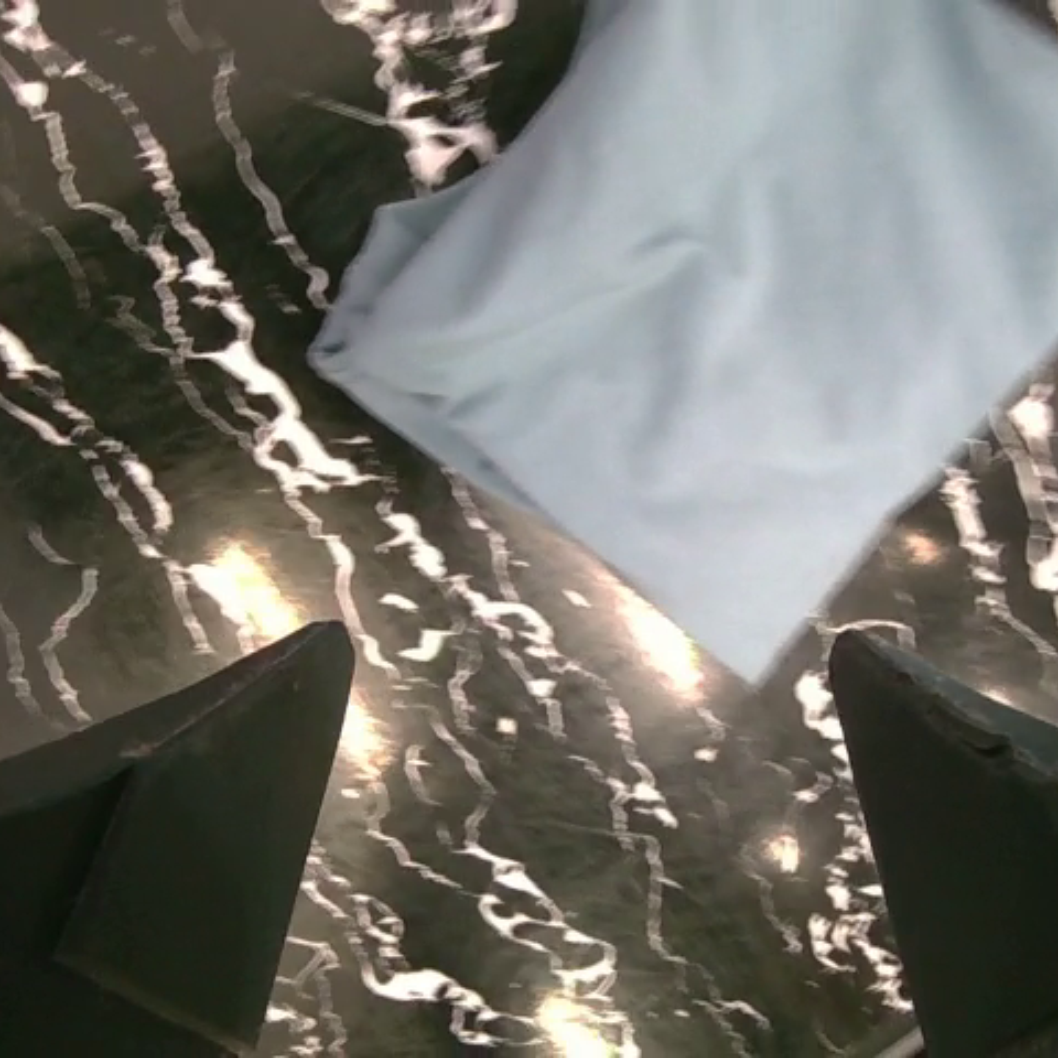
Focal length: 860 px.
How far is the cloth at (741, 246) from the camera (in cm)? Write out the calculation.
Real size ≈ 19.8 cm
Edges: (556, 93), (969, 434)
Size in pixels = √((969 − 556)² + (434 − 93)²) = 536 px
Distance = focal length × real size ÷ size in pixels = 860 × 19.8 ÷ 536 = 31.8 cm
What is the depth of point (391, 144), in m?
0.295
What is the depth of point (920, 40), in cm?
29.4
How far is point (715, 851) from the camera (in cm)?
39.0
